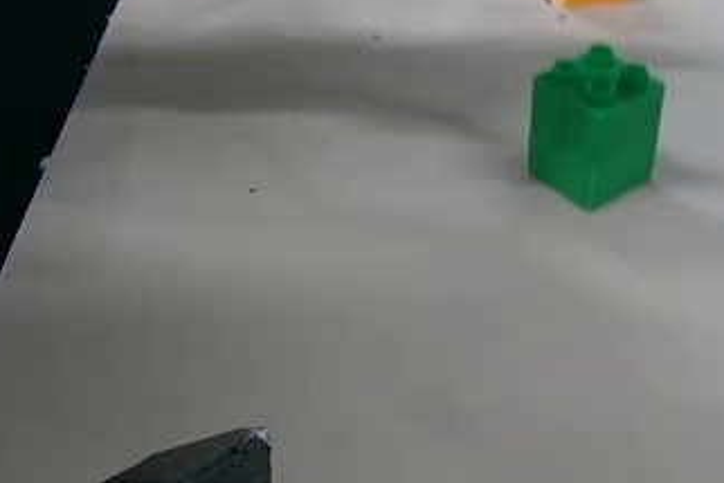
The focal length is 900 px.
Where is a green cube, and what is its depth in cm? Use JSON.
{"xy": [599, 102], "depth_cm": 27.7}
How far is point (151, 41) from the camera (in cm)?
36.6
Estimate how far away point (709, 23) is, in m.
0.383
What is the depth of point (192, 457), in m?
0.085
